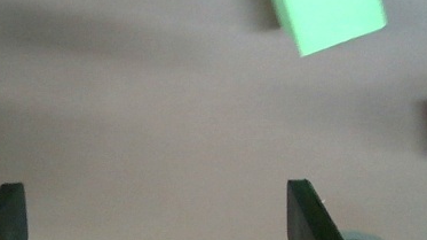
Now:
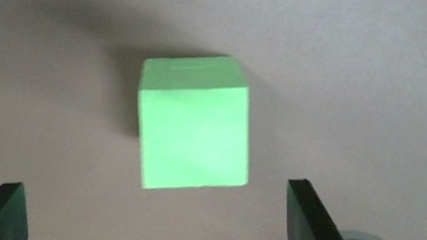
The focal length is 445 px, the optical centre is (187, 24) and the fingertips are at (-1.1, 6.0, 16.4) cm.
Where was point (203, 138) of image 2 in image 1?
out of view
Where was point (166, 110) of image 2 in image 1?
out of view
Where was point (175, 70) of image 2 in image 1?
out of view
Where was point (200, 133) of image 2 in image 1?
out of view
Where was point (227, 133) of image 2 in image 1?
out of view
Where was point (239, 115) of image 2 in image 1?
out of view
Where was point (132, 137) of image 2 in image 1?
[273, 28]
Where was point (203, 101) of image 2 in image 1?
out of view
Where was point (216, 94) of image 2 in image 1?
out of view
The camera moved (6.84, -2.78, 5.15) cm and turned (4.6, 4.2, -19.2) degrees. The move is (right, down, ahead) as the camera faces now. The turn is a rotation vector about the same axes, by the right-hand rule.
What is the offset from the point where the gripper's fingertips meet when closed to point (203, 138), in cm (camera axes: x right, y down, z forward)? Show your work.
Match in image 1: out of view, so can't triangulate
Estimated depth ≈ 25.2 cm
Right of the camera = (x - centre x) * depth / focal length = (203 - 187) * 25.2 / 445 = 0.9 cm
Down from the camera = (y - centre y) * depth / focal length = (138 - 24) * 25.2 / 445 = 6.5 cm
From the fingertips = (right, down, depth) - fingertips = (0.9, 6.5, 25.2) - (-1.1, 6.0, 16.4) = (2.0, 0.5, 8.8) cm
If I closed now, would that point be between the fingertips? no
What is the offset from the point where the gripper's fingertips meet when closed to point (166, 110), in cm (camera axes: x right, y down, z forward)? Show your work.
Match in image 1: out of view, so can't triangulate
Estimated depth ≈ 24.8 cm
Right of the camera = (x - centre x) * depth / focal length = (166 - 187) * 24.8 / 445 = -1.2 cm
Down from the camera = (y - centre y) * depth / focal length = (110 - 24) * 24.8 / 445 = 4.8 cm
From the fingertips = (right, down, depth) - fingertips = (-1.2, 4.8, 24.8) - (-1.1, 6.0, 16.4) = (-0.1, -1.2, 8.4) cm
If I closed now, would that point be between the fingertips? no
